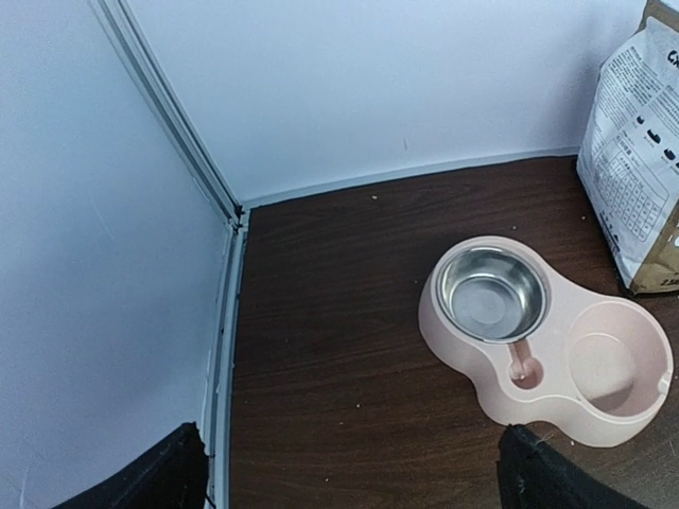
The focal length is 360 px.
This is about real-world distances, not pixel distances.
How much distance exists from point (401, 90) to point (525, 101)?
197 mm

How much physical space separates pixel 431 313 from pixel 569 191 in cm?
31.2

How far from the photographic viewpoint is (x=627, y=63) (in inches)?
11.59

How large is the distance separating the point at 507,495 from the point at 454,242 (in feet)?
1.287

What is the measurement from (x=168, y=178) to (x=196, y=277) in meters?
0.144

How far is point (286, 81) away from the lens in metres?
0.434

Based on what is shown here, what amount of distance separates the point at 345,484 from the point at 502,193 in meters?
0.430

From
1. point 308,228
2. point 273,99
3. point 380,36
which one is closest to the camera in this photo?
point 380,36

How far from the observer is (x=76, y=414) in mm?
221

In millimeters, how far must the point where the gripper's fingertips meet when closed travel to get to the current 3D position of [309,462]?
285

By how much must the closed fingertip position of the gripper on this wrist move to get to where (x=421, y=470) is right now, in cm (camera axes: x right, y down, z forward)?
(7.0, 14.8, 21.2)

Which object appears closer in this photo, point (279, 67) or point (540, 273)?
point (540, 273)

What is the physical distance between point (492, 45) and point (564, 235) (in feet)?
0.907

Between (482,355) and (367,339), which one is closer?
(482,355)

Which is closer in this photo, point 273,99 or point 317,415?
point 317,415

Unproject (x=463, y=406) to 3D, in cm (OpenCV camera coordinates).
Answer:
(11.7, 14.5, 33.3)

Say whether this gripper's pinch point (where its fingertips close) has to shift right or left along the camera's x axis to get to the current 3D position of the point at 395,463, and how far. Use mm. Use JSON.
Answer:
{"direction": "right", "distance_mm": 45}

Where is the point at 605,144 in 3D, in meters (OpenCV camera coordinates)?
(0.308, -0.144, 0.337)

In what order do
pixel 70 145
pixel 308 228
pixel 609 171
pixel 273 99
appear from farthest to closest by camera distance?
pixel 308 228
pixel 273 99
pixel 609 171
pixel 70 145

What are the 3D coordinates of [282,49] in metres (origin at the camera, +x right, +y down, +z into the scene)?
(-0.085, -0.275, 0.396)

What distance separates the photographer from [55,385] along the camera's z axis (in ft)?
0.681

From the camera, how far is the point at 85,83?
0.276 meters

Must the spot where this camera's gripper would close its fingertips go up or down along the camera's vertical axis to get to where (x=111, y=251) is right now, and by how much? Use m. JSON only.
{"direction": "up", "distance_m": 0.066}

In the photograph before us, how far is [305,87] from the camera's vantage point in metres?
0.444

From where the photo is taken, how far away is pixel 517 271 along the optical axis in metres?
0.371

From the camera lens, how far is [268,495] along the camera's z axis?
0.315m

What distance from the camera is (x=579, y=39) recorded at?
14.56 inches
